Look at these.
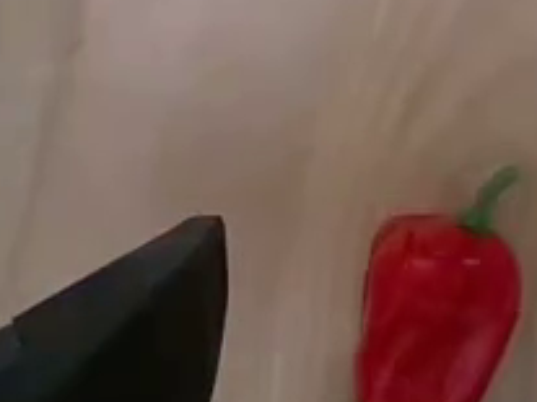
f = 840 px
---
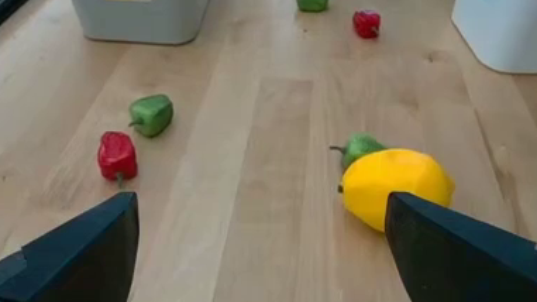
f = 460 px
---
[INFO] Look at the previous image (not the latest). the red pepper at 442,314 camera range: 141 mm.
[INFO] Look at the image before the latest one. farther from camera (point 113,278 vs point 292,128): Point 292,128.
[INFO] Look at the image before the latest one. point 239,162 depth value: 156 mm.
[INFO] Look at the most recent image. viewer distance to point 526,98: 438 mm.
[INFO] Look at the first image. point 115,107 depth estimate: 156 mm.
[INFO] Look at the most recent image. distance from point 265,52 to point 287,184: 179 mm.
